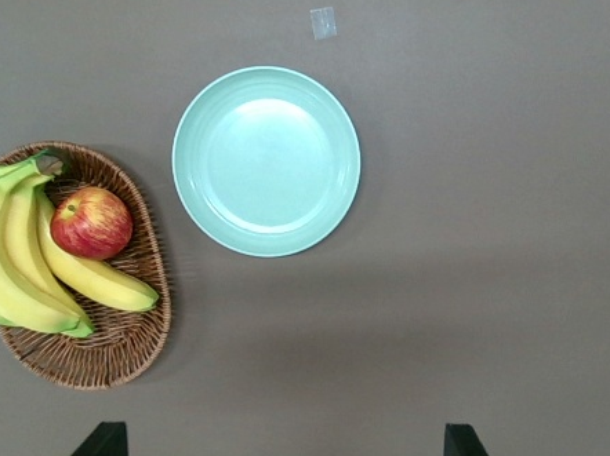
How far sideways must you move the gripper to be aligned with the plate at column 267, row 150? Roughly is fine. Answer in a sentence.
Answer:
Compared with the fingertips, the plate at column 267, row 150 sits off to the side by 0.05 m left.
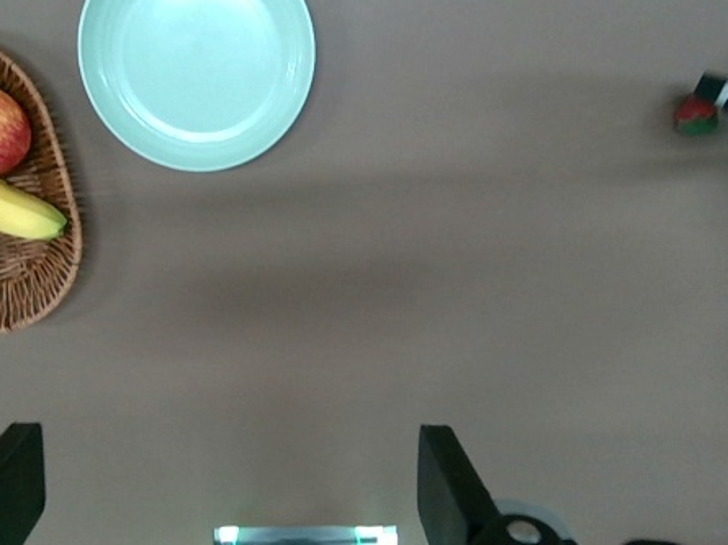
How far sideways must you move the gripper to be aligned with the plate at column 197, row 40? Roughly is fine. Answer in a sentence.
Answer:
Compared with the fingertips, the plate at column 197, row 40 sits off to the side by 0.06 m left.
